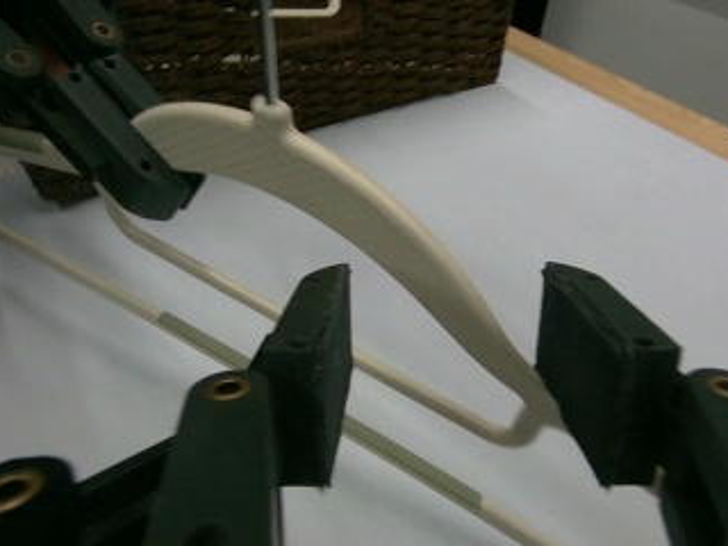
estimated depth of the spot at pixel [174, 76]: 309 millimetres
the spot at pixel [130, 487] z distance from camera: 66 millimetres
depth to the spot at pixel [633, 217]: 310 millimetres
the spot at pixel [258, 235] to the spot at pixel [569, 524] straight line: 224 millimetres
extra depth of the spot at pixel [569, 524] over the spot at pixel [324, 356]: 108 millimetres
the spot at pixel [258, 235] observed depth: 307 millimetres
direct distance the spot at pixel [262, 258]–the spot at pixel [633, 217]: 237 millimetres
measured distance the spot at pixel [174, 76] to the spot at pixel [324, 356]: 290 millimetres
